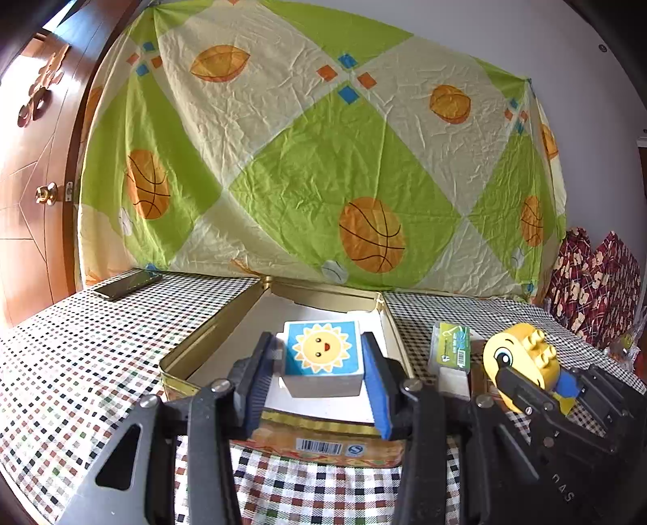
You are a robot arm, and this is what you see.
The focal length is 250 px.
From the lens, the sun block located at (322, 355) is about 4 inches away.
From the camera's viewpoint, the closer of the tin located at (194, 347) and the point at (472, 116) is the tin located at (194, 347).
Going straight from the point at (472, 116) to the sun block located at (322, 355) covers 27 inches.
